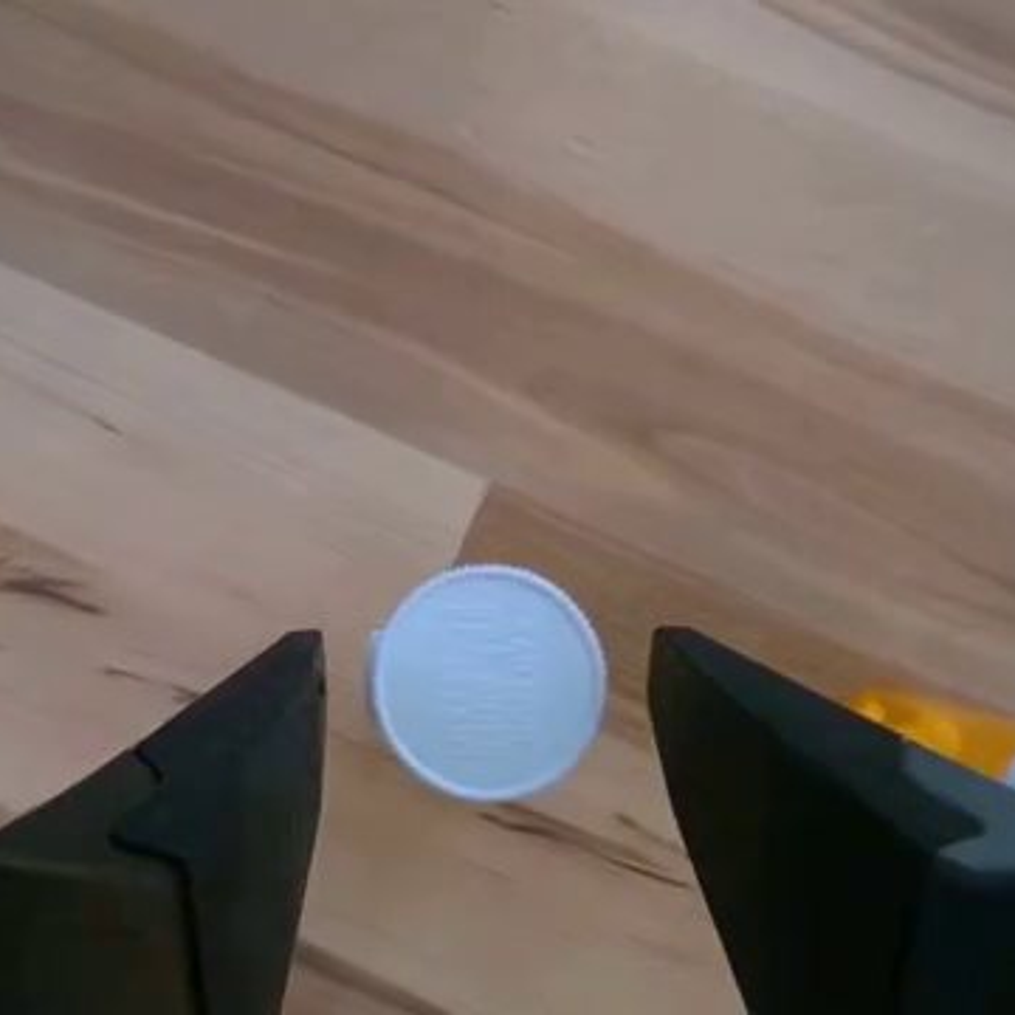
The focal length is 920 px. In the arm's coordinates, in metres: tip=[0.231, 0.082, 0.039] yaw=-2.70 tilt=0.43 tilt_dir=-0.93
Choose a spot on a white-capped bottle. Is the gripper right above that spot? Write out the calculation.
White-capped bottle: pixel (486, 680)
Spot straight below the gripper: (504, 662)
Gap right in the picture ≈ -0.002 m
Gap up in the picture ≈ -0.001 m
Picture right, in the arm's axes = (cos(yaw), sin(yaw)) = (cos(-2.70), sin(-2.70)) = (-0.904, -0.427)
Picture up, in the arm's axes = (-sin(yaw), cos(yaw)) = (0.427, -0.904)
Move = gap right * picture right + gap up * picture up = -0.002 * (-0.904, -0.427) + (-0.001) * (0.427, -0.904) = (0.001, 0.002) m
New position = tip + move = (0.231, 0.082) + (0.001, 0.002) = (0.232, 0.084) m
Length of the move = sqrt(0.001^2 + 0.002^2) = 0.002 m
Lined up (within 0.02 m)? 0.002 < 0.02, so yes
